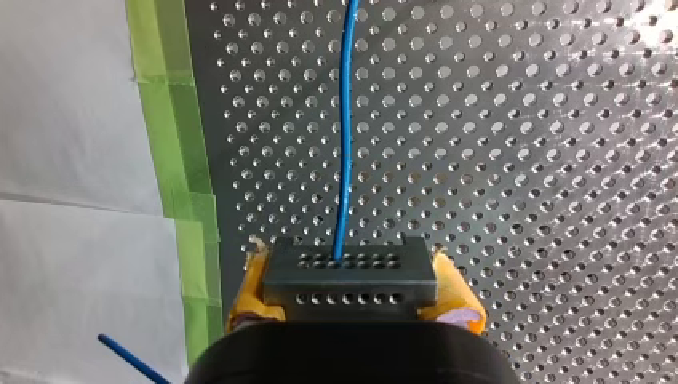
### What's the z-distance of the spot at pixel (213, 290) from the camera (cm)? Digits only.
45.7

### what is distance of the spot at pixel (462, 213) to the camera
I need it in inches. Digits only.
15.1

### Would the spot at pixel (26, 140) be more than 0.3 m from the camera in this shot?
yep

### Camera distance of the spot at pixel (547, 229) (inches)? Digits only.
14.9

